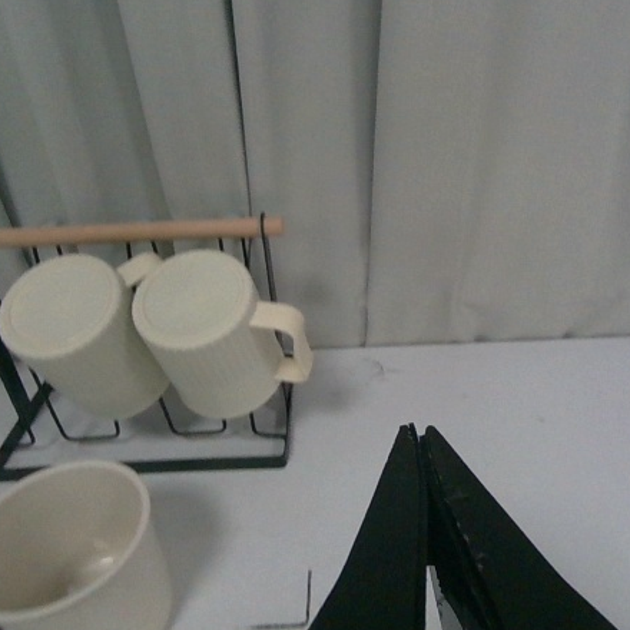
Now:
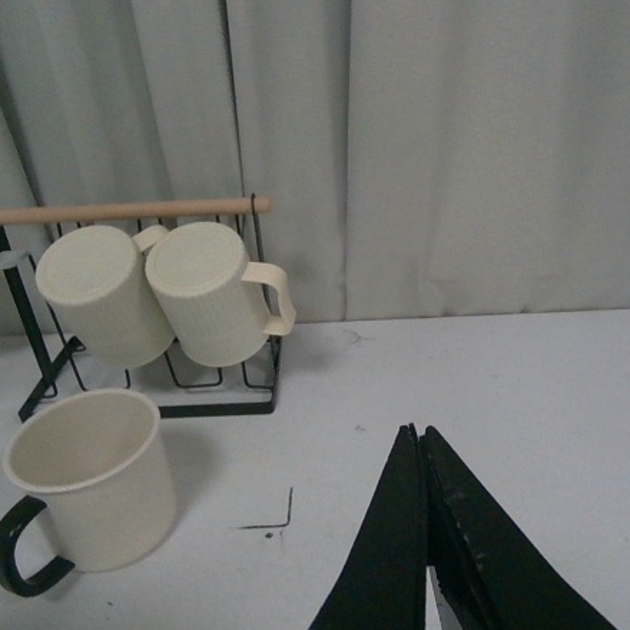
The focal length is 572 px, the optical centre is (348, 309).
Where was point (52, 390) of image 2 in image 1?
[28, 437]
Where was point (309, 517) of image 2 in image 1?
hidden
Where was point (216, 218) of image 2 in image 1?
[219, 242]
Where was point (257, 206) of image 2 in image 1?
[266, 228]
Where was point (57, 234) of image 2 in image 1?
[33, 255]
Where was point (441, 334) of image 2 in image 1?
[476, 364]
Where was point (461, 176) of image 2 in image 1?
[507, 188]
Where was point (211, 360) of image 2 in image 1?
[213, 411]
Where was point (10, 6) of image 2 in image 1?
out of view
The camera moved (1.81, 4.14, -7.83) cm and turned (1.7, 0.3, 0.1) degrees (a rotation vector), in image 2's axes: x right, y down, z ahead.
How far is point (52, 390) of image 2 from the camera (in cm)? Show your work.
Same point in image 1: (28, 437)
Lens distortion: small
Without the rotation = (28, 437) rotated by (-1.7, -0.3, -0.1) degrees = (22, 456)
Disparity in y = 456 − 390 = 66 px
Pixels from centre = 456 − 309 = 147 px
Depth = (focal length × move down − pixels from centre × move ahead) ÷ disparity = (572 × 4.14 − 147 × (-7.83)) ÷ 66 = (2368.08 − (-1151.01)) ÷ 66 = 3519.09 ÷ 66 = 53.3 cm
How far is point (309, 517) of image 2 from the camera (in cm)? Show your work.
Same point in image 1: hidden, so can't triangulate
Depth ≈ 41.4 cm
